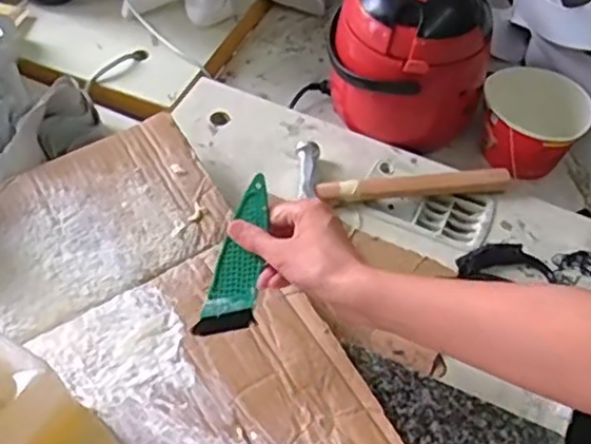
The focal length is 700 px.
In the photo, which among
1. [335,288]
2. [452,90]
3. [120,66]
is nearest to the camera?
[335,288]

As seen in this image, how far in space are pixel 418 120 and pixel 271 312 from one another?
302mm

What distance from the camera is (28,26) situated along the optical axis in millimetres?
979

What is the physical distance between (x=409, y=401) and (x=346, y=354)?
70 millimetres

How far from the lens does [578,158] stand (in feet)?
2.905

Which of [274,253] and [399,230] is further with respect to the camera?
[399,230]

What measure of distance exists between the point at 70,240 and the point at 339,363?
293 mm

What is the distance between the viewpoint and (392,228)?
0.772m

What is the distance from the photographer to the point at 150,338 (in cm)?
66.3

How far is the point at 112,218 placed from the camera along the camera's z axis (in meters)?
0.729

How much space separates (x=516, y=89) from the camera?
33.93 inches

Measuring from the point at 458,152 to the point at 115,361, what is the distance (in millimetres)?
503

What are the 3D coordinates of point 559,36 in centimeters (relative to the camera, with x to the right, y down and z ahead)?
(32.7, -22.9, 84.0)

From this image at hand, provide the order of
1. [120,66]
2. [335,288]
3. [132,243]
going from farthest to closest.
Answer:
[120,66], [132,243], [335,288]

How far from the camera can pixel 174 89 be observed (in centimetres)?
90.3

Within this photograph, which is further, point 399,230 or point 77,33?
point 77,33

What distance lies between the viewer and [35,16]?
987mm

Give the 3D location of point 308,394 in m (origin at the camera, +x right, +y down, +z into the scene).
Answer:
(0.012, 0.152, 0.627)

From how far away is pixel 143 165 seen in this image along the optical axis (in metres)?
0.761

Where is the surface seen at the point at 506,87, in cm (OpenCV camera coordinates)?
(26.6, -17.0, 86.4)

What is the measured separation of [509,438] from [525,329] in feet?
0.729

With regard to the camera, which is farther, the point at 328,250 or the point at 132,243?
the point at 132,243

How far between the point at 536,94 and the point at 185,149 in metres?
0.437
